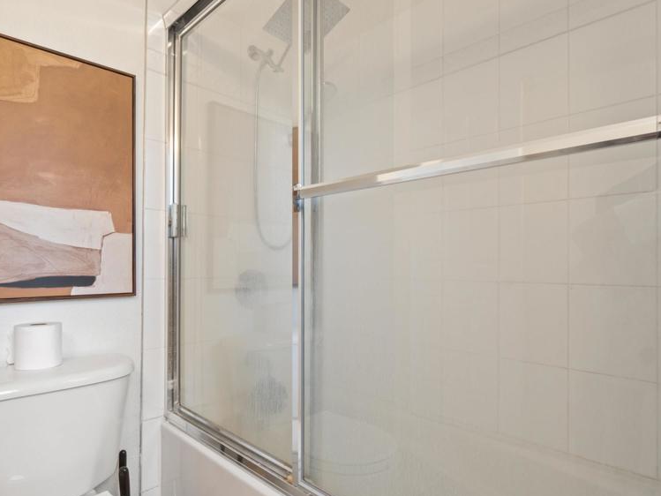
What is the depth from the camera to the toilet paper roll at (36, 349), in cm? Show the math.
Edge pixels: (12, 346), (62, 346)
Physical size across the view ≈ 14.0 cm
Size in the image = 62 − 12 = 50 px
Focal length ≈ 380 px
Distance = focal length × physical size / size in the image = 380 × 14.0 / 50 = 106.4 cm
